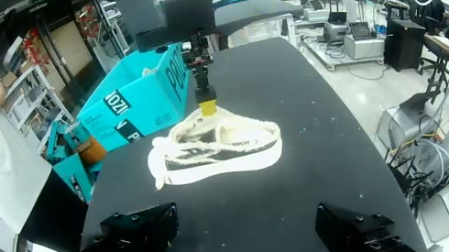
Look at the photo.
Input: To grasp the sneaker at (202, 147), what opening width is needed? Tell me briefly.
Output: Just about 10.2 centimeters.
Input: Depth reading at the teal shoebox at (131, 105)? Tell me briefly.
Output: Roughly 40.5 centimeters from the viewpoint.
